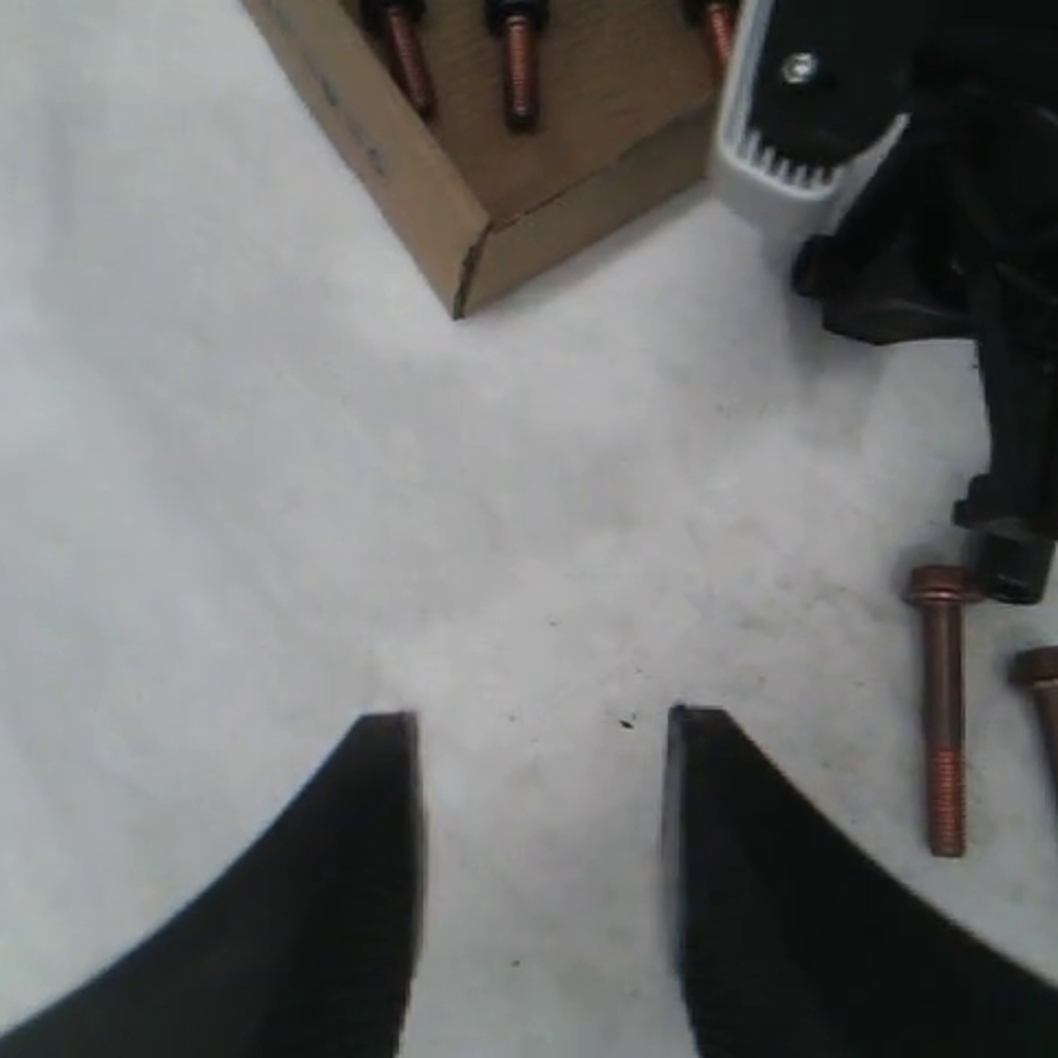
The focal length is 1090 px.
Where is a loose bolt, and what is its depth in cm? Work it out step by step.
Location: (940, 706)
Edge pixels: (938, 565), (938, 856)
Size in pixels = 856 - 565 = 291 px
Actual size ≈ 7.4 cm
Distance from the camera = focal length × actual size / size in pixels = 1090 × 7.4 / 291 = 27.7 cm
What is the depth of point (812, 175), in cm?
19.6
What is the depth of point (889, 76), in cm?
18.4
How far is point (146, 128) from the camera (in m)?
0.30
